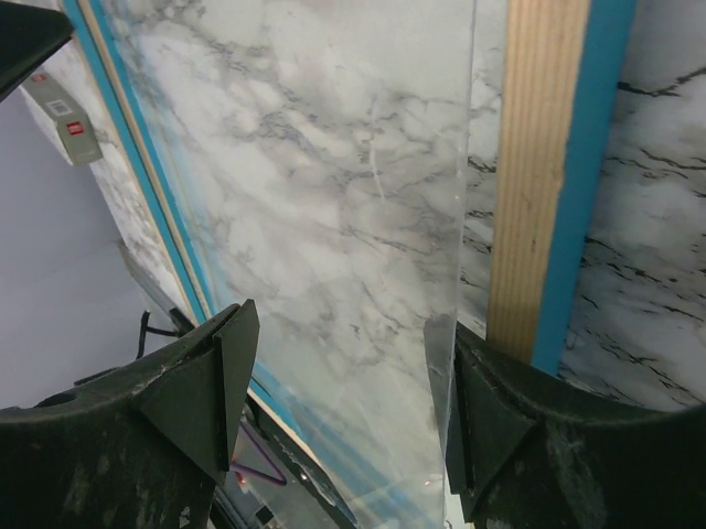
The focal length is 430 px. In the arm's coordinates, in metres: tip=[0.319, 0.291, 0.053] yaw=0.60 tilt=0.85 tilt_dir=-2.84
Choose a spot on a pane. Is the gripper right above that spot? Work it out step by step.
Pane: at (307, 120)
Going straight down, the gripper lands at: (411, 277)
Error right in the image: about -0.056 m
Error up in the image: about 0.049 m
Image right, in the arm's axes = (cos(yaw), sin(yaw)) = (cos(0.60), sin(0.60)) = (0.825, 0.565)
Image up, in the arm's axes = (-sin(yaw), cos(yaw)) = (-0.565, 0.825)
Move = error right * image right + error up * image up = -0.056 * (0.825, 0.565) + 0.049 * (-0.565, 0.825) = (-0.074, 0.009) m
New position = tip + move = (0.319, 0.291) + (-0.074, 0.009) = (0.245, 0.300) m
Length of the move = sqrt((-0.074)^2 + 0.009^2) = 0.075 m
Lined up (within 0.02 m)? 0.075 >= 0.02, so no
